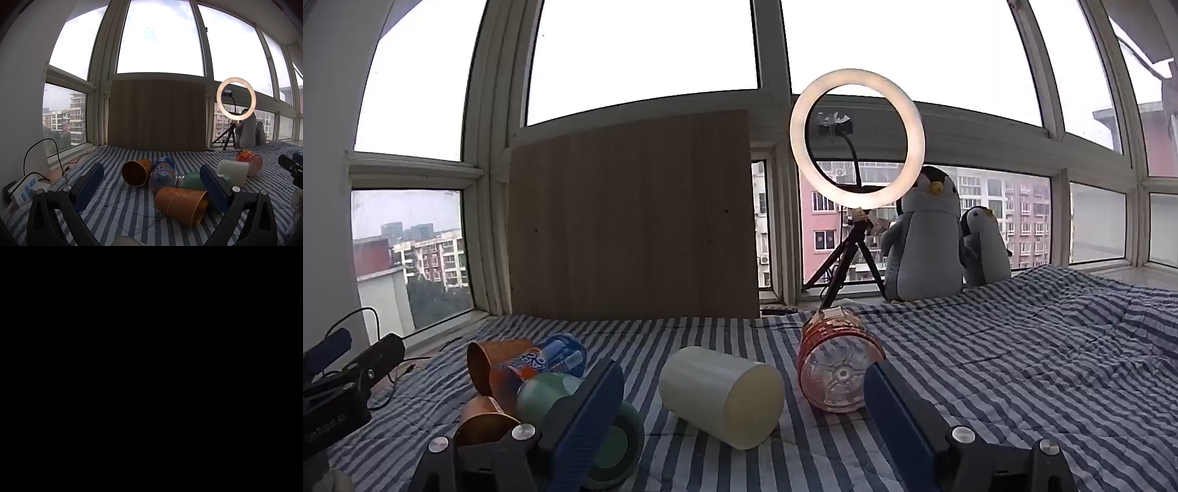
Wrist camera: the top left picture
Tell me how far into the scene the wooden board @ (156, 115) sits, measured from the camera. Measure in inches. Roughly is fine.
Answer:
24 inches.
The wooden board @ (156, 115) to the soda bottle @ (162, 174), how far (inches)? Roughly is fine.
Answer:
16 inches.
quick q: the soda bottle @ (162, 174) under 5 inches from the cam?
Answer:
No.
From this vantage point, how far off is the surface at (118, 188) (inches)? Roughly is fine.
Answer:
10 inches.
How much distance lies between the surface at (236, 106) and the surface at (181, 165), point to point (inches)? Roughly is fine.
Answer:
23 inches.
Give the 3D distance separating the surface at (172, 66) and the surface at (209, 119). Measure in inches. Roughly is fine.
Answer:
16 inches.
